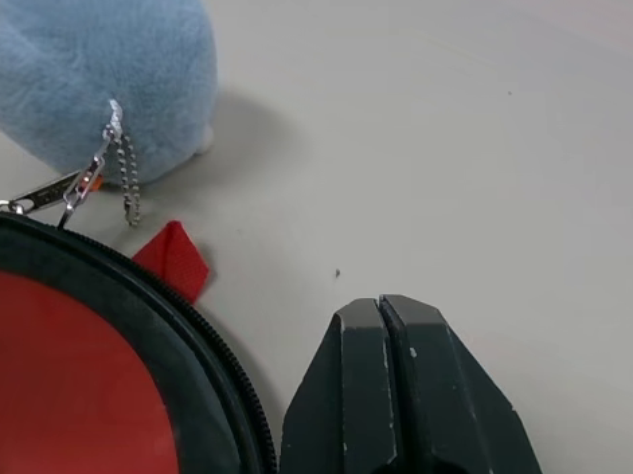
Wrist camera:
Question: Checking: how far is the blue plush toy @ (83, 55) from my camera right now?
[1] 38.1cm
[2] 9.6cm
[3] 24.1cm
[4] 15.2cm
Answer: [4] 15.2cm

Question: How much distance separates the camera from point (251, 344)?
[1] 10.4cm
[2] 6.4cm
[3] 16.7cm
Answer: [3] 16.7cm

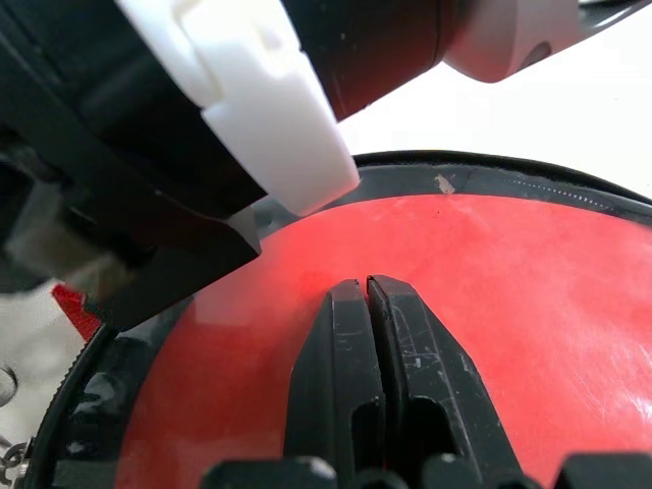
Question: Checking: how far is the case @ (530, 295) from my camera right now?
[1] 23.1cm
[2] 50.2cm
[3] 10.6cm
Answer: [3] 10.6cm

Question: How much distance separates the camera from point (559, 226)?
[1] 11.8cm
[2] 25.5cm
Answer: [1] 11.8cm

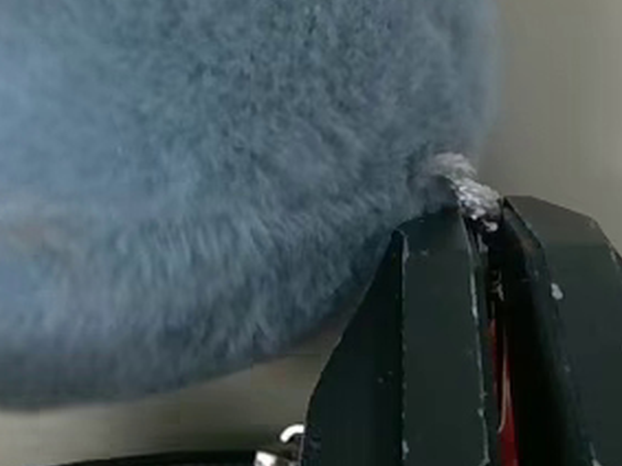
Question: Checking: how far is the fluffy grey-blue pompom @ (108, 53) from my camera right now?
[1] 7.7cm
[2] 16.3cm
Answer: [1] 7.7cm

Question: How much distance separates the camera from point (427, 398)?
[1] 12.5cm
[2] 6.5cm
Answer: [2] 6.5cm

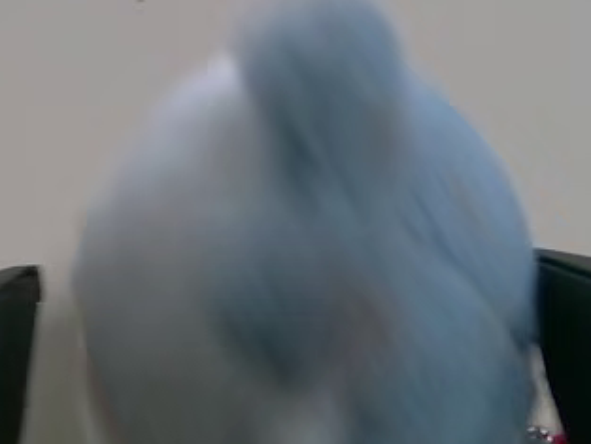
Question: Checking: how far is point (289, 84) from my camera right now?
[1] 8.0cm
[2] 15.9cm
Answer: [1] 8.0cm

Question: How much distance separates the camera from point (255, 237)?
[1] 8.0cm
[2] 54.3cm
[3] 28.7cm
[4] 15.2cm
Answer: [1] 8.0cm

